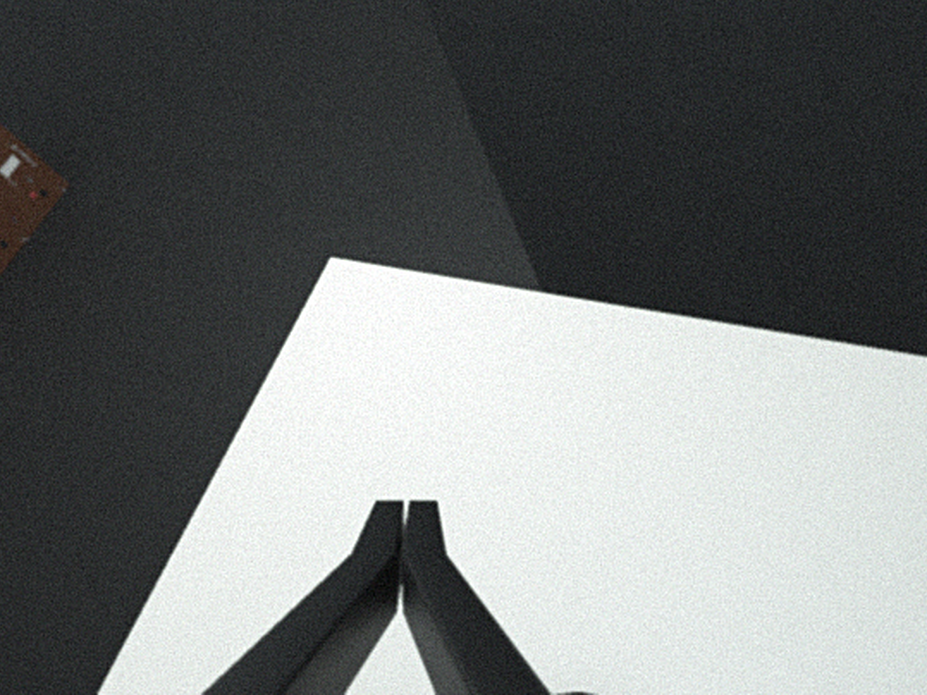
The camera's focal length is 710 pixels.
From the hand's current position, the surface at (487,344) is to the right.
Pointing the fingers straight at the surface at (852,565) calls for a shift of 19 centimetres to the right and 11 centimetres down.
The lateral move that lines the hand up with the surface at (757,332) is 17 centimetres to the right.
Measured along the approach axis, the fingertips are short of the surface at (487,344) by 30 centimetres.
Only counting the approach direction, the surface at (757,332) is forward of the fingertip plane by 26 centimetres.
